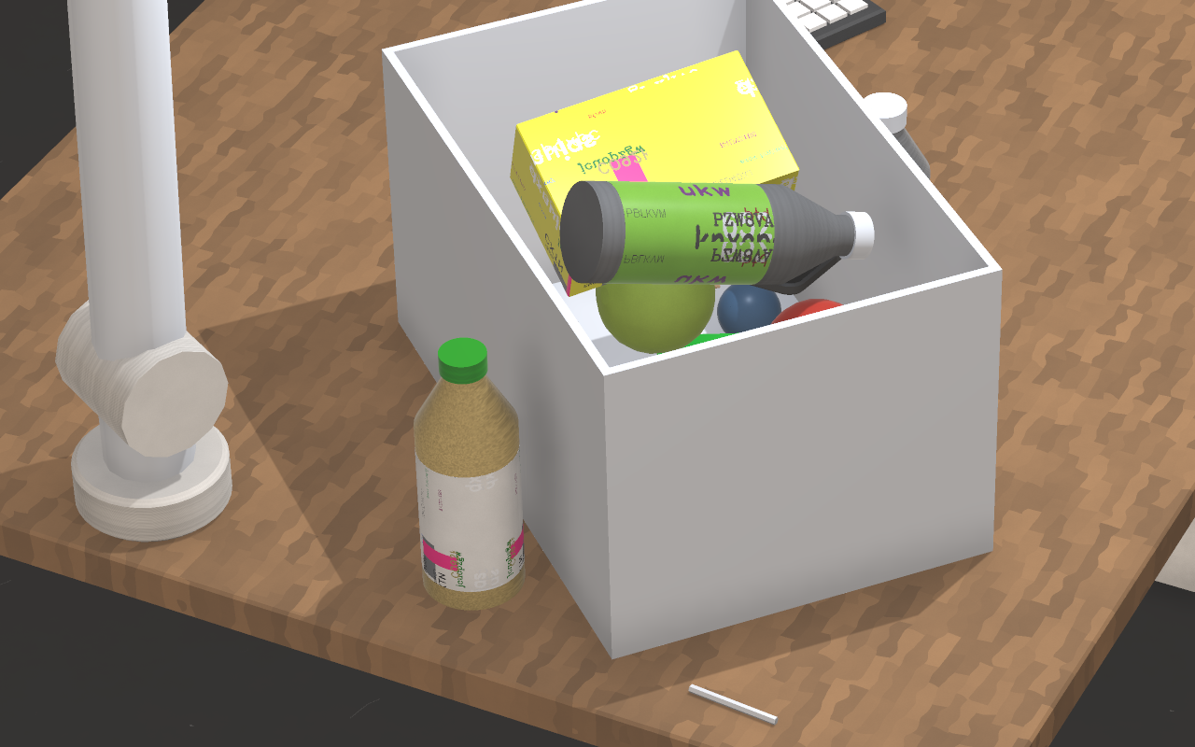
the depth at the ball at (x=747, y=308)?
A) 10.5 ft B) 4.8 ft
A
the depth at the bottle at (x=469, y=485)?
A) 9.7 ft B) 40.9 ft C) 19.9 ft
A
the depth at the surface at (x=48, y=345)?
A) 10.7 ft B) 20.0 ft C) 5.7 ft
A
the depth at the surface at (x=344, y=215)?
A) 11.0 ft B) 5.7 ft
A
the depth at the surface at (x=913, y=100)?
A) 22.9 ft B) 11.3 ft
B
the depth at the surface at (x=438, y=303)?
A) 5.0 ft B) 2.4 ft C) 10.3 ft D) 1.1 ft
C
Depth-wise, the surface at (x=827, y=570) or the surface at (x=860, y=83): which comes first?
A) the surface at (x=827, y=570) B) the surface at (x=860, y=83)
A
